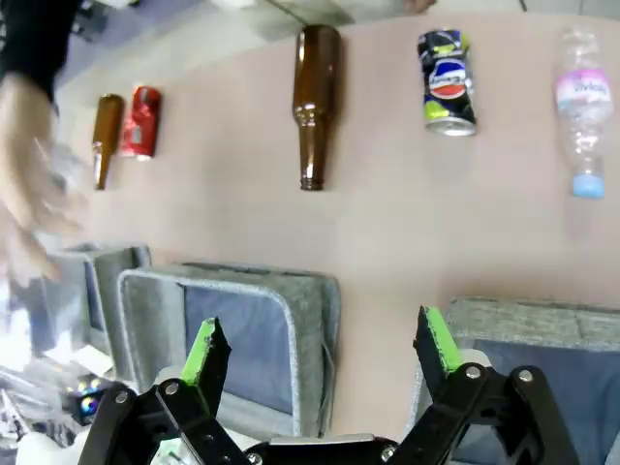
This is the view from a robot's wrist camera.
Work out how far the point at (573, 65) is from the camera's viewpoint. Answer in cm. Roughly 26.1 centimetres from the viewpoint.
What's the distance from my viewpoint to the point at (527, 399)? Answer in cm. It's roughly 7.8 centimetres from the lens.
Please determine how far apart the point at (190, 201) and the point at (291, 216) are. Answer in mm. Roughly 182 millimetres in a straight line.
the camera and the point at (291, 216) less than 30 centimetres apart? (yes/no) no
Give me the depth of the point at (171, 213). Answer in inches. Its depth is about 21.0 inches.
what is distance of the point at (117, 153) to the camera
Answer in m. It's about 0.620 metres away.
